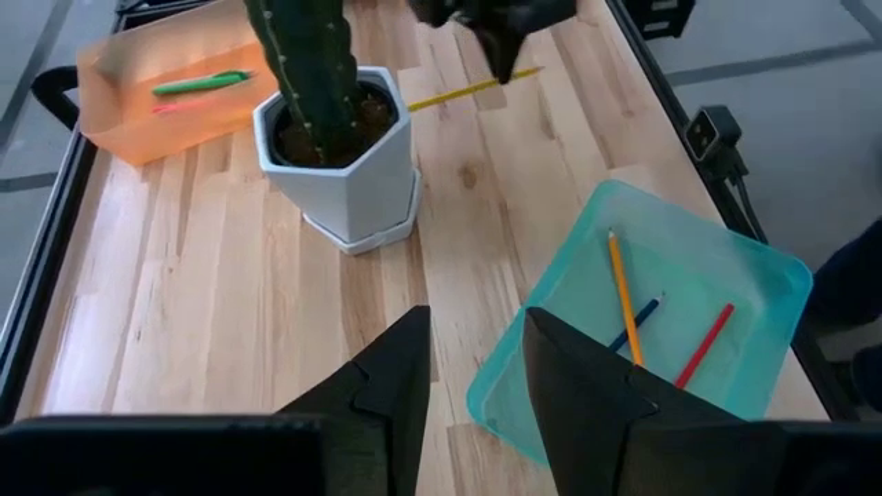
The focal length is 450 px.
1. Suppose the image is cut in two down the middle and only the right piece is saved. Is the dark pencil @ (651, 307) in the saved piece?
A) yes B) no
A
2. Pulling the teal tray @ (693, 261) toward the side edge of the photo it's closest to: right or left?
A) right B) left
A
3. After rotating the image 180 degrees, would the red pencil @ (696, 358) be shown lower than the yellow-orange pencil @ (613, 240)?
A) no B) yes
A
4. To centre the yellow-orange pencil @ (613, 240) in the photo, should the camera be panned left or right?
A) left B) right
B
